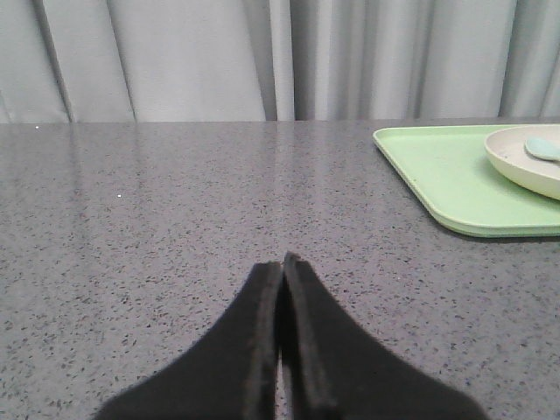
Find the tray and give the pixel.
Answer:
(437,174)

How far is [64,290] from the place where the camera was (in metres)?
0.261

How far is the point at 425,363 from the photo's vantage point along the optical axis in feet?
0.671

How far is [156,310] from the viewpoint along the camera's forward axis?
0.243 metres

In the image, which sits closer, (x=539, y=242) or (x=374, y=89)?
(x=539, y=242)

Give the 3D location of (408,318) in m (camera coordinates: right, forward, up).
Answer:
(0.069, 0.233, -0.069)

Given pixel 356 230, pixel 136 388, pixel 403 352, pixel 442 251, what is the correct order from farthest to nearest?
pixel 356 230 → pixel 442 251 → pixel 403 352 → pixel 136 388

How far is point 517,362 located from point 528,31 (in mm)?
552

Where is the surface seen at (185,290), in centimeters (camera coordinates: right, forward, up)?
(-5.7, 25.8, -6.0)

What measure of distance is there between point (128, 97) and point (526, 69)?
1.882 ft

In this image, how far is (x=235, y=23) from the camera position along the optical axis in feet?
1.902

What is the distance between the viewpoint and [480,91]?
0.634 metres

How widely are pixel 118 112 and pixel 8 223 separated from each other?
0.317 meters

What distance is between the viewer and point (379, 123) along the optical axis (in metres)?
0.619

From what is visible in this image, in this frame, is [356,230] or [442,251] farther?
[356,230]

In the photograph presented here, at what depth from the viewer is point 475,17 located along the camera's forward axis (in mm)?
591

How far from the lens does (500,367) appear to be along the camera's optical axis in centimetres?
20.1

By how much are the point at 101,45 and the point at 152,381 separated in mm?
611
